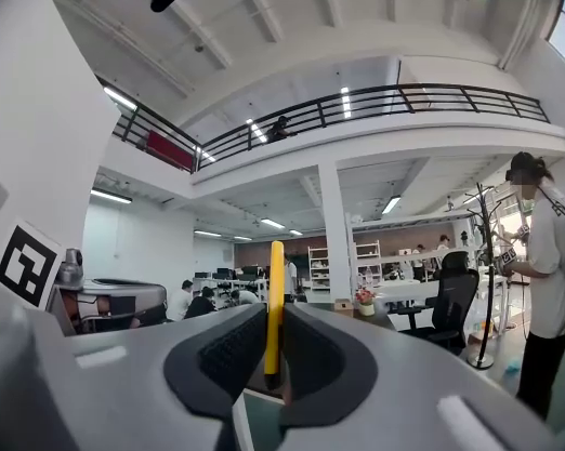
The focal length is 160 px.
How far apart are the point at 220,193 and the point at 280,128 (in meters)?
1.394

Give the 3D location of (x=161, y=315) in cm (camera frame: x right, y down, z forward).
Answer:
(-221.4, 165.8, 235.0)

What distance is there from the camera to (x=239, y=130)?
2.607m

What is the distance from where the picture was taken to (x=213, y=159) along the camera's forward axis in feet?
9.606

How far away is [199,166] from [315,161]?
234.4 centimetres

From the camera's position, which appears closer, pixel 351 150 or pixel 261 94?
pixel 351 150

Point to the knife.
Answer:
(274,301)

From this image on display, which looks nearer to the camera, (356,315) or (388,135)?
(356,315)

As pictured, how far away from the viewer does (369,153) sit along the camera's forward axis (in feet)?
5.299

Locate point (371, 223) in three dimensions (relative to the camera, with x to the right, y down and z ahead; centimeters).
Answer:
(94.1, -2.5, 160.6)

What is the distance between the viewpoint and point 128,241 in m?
2.383

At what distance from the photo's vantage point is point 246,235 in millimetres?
5425

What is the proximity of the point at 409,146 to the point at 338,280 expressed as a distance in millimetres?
1666

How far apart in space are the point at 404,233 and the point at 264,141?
5.038 m

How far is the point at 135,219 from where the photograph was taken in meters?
2.566

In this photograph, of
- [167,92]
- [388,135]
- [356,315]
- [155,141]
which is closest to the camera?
[356,315]

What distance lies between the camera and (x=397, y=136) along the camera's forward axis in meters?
1.512

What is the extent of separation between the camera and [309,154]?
6.156 ft
